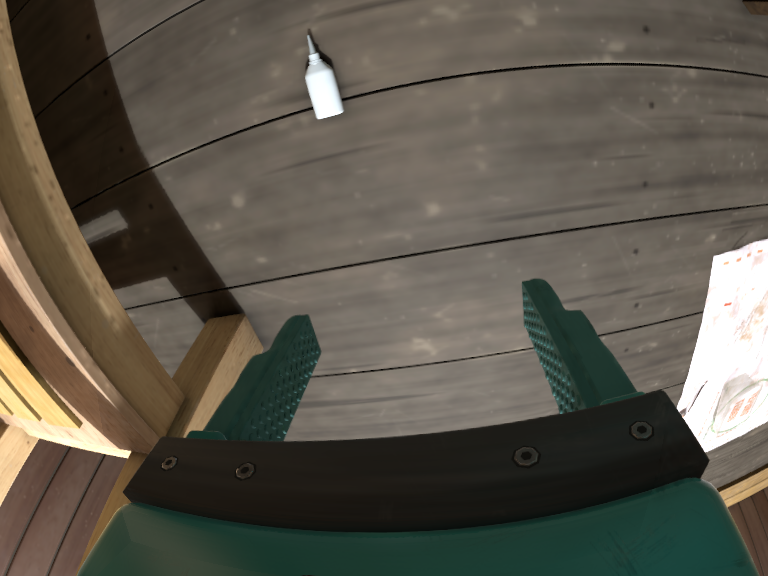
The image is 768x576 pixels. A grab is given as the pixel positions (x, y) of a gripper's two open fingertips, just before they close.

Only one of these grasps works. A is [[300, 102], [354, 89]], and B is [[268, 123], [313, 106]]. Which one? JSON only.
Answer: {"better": "A", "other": "finger_hits_object"}

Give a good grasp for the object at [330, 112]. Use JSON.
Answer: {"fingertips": [[297, 83], [345, 68]]}

